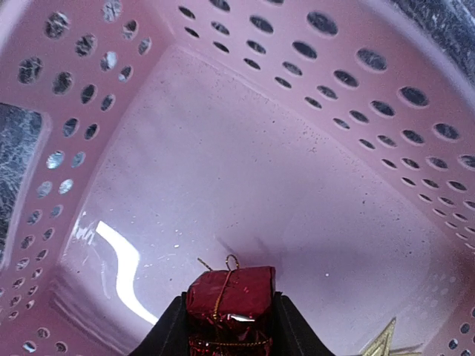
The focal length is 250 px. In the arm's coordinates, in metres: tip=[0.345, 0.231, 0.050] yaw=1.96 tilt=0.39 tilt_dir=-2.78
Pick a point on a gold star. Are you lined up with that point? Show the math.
Gold star: at (386, 343)
Going straight down, the gripper lands at: (231, 307)
Error right in the picture ≈ 0.109 m
Error up in the picture ≈ -0.066 m
Picture right, in the arm's axes = (cos(yaw), sin(yaw)) = (cos(1.96), sin(1.96)) = (-0.379, 0.925)
Picture up, in the arm's axes = (-sin(yaw), cos(yaw)) = (-0.925, -0.379)
Move = error right × picture right + error up × picture up = 0.109 × (-0.379, 0.925) + (-0.066) × (-0.925, -0.379) = (0.020, 0.126) m
Goal = tip + move = (0.345, 0.231) + (0.020, 0.126) = (0.365, 0.357) m
Distance to move = √(0.020² + 0.126²) = 0.128 m
Lined up (within 0.02 m)? 0.128 ≥ 0.02, so no
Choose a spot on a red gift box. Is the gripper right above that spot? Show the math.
Red gift box: at (230, 300)
Going straight down, the gripper lands at: (231, 307)
Error right in the picture ≈ 0.000 m
Error up in the picture ≈ 0.010 m
Picture right, in the arm's axes = (cos(yaw), sin(yaw)) = (cos(1.96), sin(1.96)) = (-0.379, 0.925)
Picture up, in the arm's axes = (-sin(yaw), cos(yaw)) = (-0.925, -0.379)
Move = error right × picture right + error up × picture up = 0.000 × (-0.379, 0.925) + 0.010 × (-0.925, -0.379) = (-0.009, -0.004) m
Goal = tip + move = (0.345, 0.231) + (-0.009, -0.004) = (0.336, 0.227) m
Distance to move = √((-0.009)² + (-0.004)²) = 0.010 m
Lined up (within 0.02 m)? 0.010 < 0.02, so yes
